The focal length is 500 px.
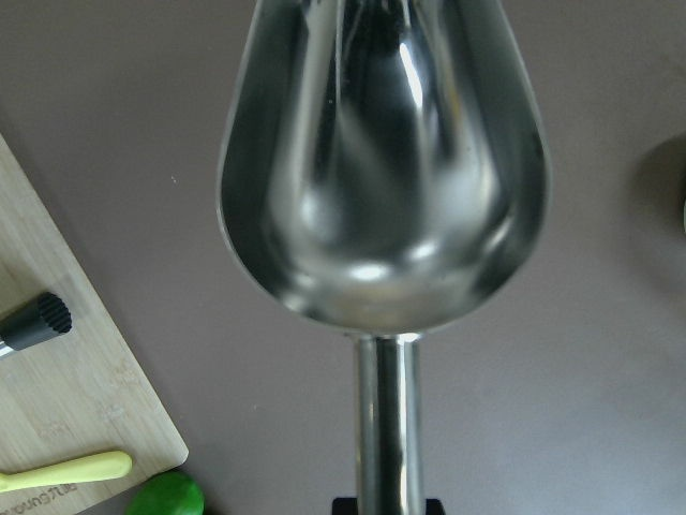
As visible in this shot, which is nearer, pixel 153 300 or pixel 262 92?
pixel 262 92

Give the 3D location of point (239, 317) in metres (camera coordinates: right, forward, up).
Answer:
(-0.083, 0.391, -0.048)

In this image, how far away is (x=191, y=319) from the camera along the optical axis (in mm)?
387

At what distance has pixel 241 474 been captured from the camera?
0.42m

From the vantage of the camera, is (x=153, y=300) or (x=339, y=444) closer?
(x=153, y=300)

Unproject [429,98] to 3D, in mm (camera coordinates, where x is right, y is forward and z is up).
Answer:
(24, 143, 45)

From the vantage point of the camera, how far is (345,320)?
5.38 inches

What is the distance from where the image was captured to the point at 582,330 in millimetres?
423

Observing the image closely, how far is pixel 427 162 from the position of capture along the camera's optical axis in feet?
0.46

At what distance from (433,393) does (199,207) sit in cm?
24.4

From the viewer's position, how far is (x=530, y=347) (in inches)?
16.58

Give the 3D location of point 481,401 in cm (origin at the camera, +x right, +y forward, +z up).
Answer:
(11.8, 42.6, -12.5)

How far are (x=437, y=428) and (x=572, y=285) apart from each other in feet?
0.55

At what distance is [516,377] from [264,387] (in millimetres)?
214

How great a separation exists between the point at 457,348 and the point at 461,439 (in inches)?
3.32

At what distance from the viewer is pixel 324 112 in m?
0.14

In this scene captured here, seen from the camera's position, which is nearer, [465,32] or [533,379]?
[465,32]

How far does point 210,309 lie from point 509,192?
0.29 metres

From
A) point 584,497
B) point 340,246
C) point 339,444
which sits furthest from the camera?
point 584,497

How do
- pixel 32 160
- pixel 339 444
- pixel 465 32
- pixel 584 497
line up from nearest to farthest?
1. pixel 465 32
2. pixel 32 160
3. pixel 339 444
4. pixel 584 497

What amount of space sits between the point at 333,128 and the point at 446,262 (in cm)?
5.0

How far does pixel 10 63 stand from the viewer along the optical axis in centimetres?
34.2

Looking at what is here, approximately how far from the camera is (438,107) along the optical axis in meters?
0.14
